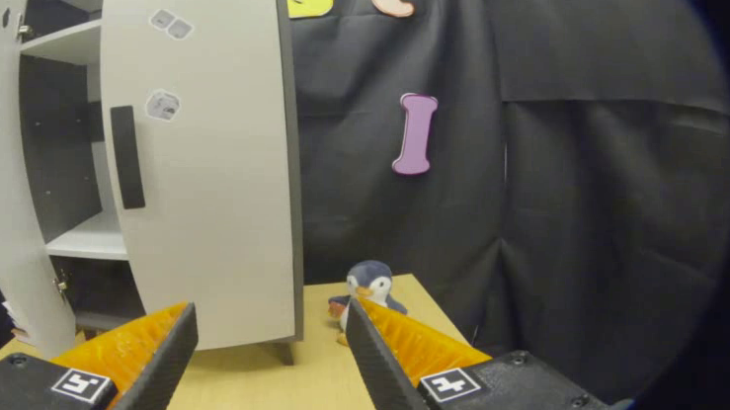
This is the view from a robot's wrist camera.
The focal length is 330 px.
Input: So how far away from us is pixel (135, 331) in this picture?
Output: 9.3 cm
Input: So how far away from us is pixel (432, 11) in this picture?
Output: 88.2 cm
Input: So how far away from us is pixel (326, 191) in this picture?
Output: 100.2 cm
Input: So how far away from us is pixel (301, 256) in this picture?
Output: 50.0 cm
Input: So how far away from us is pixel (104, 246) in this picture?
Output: 42.1 cm
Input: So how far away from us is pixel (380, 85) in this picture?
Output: 93.7 cm
